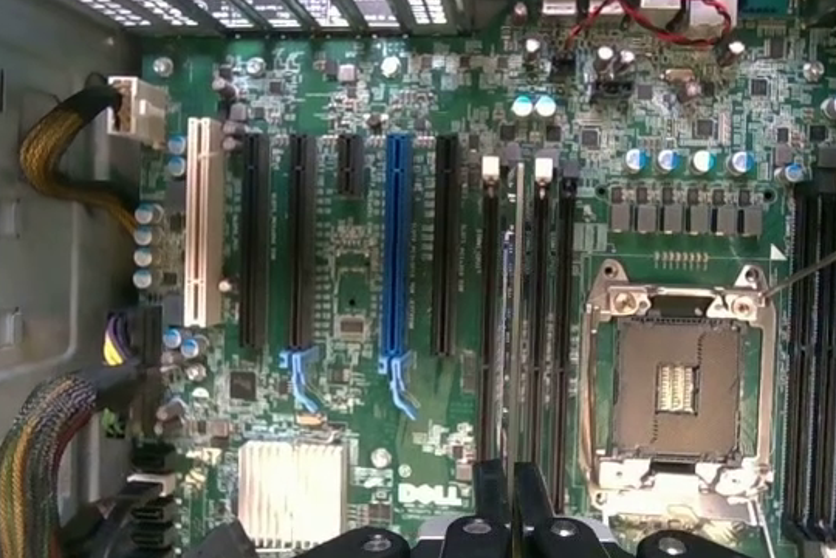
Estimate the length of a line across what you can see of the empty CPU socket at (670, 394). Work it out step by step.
Actual span ≈ 7.1 cm
Edge pixels: (595, 392), (771, 398)
Apparent span = √((771 − 595)² + (398 − 392)²) = 176 px
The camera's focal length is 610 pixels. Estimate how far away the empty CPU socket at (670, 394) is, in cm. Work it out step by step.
Distance = focal length × actual span ÷ apparent span = 610 × 7.1 ÷ 176 = 24.6 cm
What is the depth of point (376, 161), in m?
0.259
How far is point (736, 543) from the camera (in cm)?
24.8
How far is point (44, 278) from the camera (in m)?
0.224
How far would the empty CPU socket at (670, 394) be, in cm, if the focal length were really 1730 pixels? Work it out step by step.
Distance = focal length × actual span ÷ apparent span = 1730 × 7.1 ÷ 176 = 69.8 cm
